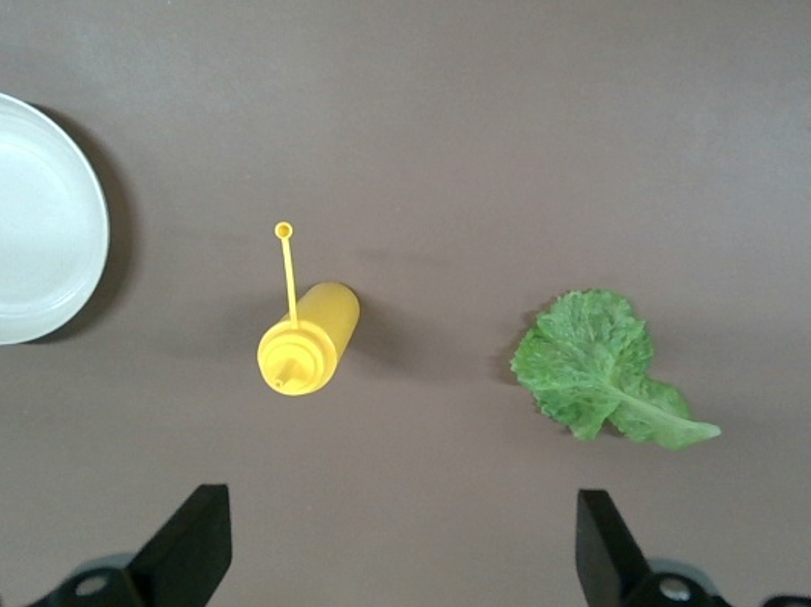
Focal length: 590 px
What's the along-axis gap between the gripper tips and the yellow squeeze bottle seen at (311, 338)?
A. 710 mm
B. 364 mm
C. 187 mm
C.
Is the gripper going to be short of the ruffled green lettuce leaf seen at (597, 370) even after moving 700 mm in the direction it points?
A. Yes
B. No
B.
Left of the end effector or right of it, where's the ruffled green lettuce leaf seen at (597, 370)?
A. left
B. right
B.
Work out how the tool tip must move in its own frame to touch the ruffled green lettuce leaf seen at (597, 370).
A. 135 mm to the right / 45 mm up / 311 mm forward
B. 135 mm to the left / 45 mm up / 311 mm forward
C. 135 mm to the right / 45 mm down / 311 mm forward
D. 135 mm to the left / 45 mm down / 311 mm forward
C.
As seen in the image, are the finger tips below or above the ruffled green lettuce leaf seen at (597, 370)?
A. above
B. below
B.
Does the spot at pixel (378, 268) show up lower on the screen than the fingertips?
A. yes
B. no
B.
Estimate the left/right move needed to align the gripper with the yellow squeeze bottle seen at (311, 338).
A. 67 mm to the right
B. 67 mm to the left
B.
